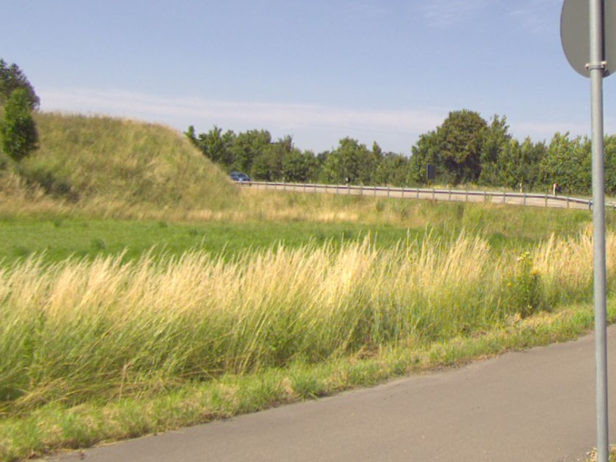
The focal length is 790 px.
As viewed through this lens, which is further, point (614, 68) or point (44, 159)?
point (44, 159)

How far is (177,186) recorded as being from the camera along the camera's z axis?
57.3 meters

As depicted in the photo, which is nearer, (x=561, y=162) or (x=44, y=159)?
(x=44, y=159)

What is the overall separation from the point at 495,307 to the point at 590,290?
2957 millimetres

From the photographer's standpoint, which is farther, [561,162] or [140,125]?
[561,162]

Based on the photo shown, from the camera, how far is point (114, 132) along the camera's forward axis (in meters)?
59.6

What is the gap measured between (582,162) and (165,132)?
38.6 m

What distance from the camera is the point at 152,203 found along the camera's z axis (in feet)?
176

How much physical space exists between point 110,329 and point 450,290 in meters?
5.13

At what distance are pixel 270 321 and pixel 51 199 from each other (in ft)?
136

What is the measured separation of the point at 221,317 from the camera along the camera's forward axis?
7999mm

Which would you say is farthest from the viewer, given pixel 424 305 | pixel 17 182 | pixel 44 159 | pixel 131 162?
pixel 131 162

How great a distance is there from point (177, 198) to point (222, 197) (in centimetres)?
566

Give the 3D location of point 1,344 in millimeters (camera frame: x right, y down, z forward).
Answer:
(-2889, 1033, 7847)

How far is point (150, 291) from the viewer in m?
7.73

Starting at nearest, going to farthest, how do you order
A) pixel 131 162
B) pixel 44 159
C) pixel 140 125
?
1. pixel 44 159
2. pixel 131 162
3. pixel 140 125

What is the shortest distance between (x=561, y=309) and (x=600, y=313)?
1109mm

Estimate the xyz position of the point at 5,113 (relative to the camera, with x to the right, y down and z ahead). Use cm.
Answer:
(-1708, -649, 4653)

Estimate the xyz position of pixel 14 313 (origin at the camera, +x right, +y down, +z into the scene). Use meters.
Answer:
(-2.50, 0.68, 7.09)

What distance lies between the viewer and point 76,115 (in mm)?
58896

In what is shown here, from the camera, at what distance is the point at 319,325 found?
8.96 metres

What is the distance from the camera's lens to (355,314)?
9.53 m

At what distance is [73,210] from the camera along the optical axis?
155ft
